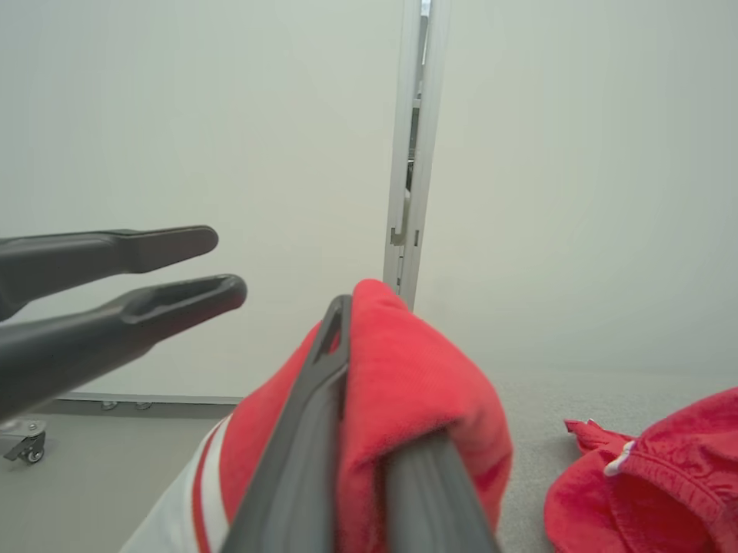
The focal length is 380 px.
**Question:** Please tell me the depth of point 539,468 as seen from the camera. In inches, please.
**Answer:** 14.5in

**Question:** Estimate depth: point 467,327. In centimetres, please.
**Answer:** 88.2cm

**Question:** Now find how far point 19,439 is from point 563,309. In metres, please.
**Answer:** 1.213m

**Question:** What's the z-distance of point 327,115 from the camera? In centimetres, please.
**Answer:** 72.9cm

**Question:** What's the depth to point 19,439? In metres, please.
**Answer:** 0.716m

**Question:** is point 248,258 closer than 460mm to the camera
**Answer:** No

